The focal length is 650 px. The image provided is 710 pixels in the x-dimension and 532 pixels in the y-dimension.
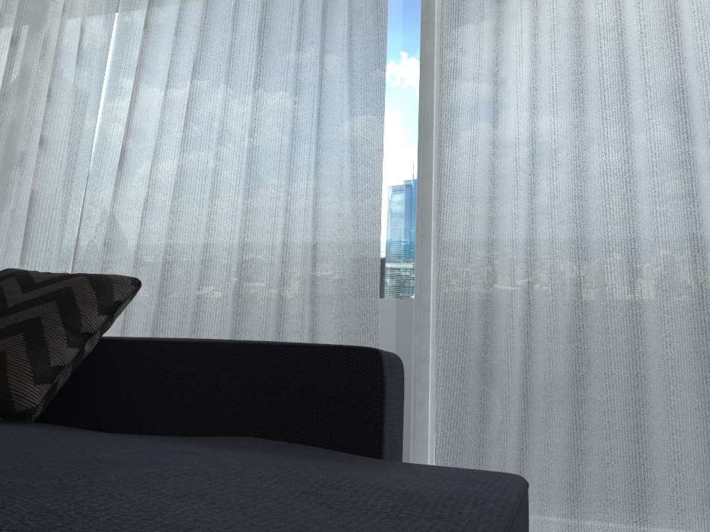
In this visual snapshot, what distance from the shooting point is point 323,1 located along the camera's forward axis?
2.17 meters

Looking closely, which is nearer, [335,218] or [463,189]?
[463,189]

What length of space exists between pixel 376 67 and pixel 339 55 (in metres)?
0.16

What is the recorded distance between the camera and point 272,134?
7.20ft

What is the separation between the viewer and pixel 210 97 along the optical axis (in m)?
2.29

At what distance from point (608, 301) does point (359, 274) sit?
0.70m

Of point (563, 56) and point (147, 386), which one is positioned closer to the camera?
point (147, 386)

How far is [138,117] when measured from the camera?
2.31 m

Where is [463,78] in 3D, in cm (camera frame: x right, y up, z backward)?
(34, 58, -197)

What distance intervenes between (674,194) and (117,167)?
1846 mm

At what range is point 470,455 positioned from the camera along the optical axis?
68.6 inches

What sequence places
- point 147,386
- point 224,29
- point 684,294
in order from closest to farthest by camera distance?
point 147,386 → point 684,294 → point 224,29

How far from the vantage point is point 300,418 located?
1275mm

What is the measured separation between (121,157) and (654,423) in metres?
1.84

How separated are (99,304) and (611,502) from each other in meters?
1.29

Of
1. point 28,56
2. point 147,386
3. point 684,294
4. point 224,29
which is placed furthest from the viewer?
point 28,56

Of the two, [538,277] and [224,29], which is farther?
[224,29]

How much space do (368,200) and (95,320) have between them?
3.05ft

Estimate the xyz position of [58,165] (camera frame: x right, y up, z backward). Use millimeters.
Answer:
(-1119, 379, -2435)

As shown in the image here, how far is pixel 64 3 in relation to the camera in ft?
8.26

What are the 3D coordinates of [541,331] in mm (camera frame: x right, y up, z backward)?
(499, -175, -1776)

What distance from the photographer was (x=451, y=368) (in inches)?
71.6

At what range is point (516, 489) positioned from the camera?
91 centimetres
